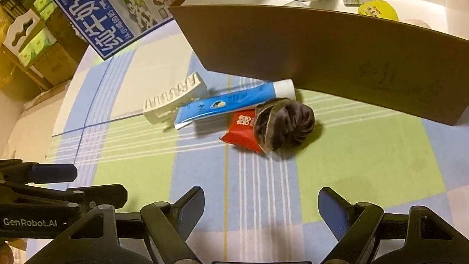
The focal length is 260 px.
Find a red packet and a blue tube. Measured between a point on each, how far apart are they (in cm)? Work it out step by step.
Red packet: at (241, 129), depth: about 27.4 cm
Blue tube: at (227, 104), depth: about 30.0 cm
Offset in the image plane: about 3.5 cm
Depth offset = 30.0 - 27.4 = 2.6 cm
Straight-line distance = sqrt(offset in the image plane^2 + depth offset^2) = sqrt(3.5^2 + 2.6^2) = 4.4 cm
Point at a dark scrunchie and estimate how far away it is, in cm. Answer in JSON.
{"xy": [284, 129], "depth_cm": 24.5}
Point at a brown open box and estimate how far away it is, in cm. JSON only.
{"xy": [330, 68], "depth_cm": 25.6}
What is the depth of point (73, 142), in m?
0.381
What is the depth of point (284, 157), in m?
0.273
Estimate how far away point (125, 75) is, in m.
0.432
